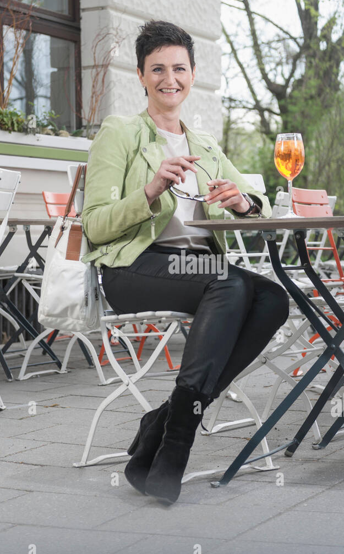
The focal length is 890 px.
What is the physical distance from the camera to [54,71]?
26.7 ft

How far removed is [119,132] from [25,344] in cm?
345

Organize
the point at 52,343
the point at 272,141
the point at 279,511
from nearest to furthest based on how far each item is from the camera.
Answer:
the point at 279,511, the point at 52,343, the point at 272,141

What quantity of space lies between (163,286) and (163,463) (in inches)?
23.6

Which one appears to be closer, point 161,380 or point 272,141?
point 161,380

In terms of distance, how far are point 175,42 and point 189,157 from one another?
0.72 metres

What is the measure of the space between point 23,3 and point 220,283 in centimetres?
556

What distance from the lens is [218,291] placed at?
9.38ft

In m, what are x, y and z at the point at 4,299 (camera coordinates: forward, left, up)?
(5.37, 1.00, -0.14)

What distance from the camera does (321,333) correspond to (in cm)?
306

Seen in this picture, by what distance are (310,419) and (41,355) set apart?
127 inches

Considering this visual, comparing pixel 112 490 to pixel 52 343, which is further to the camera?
pixel 52 343

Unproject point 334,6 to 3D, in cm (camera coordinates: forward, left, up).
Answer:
(1637, -300, 497)

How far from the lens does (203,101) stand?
9203mm

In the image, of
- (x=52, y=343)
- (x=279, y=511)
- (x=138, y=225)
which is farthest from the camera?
(x=52, y=343)

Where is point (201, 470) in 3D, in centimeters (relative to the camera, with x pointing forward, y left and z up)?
(318, -10, -69)

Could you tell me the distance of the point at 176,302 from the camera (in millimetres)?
2994

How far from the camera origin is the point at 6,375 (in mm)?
5304

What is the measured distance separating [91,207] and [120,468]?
951 mm

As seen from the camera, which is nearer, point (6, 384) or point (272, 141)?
point (6, 384)

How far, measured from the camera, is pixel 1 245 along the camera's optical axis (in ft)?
19.3

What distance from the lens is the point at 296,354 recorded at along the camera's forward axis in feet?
12.7

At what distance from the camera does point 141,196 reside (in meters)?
2.99
